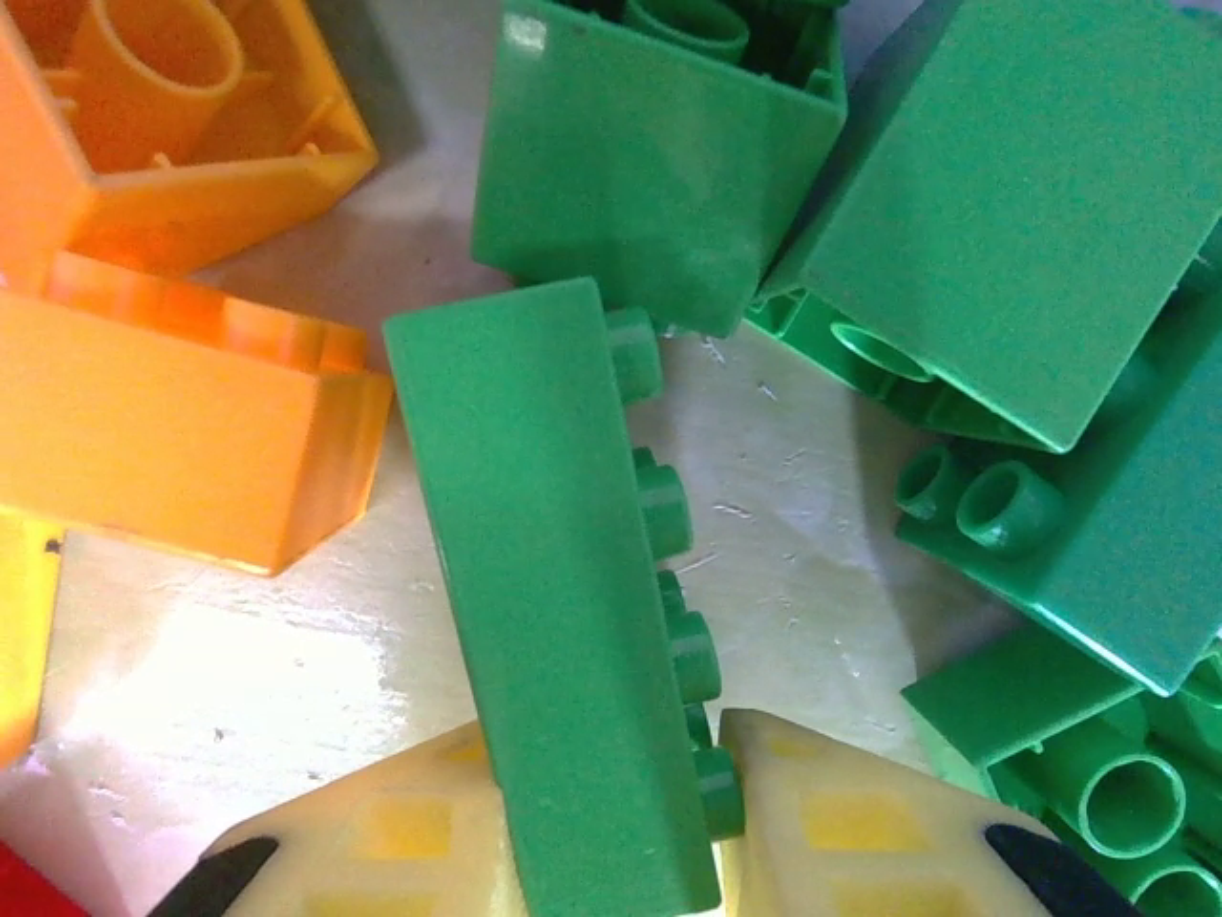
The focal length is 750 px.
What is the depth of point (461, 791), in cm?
7.1
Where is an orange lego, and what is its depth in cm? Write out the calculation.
Position in the image: (188, 419)
Endpoints: (147, 541), (210, 291)
Span in the image = √((210 − 147)² + (541 − 291)²) = 258 px
True span ≈ 2.4 cm
Depth = focal length × true span / span in the image = 750 × 2.4 / 258 = 7.0 cm
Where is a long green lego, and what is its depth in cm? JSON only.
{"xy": [1020, 195], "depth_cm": 6.7}
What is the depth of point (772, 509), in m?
0.102
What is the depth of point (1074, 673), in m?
0.089
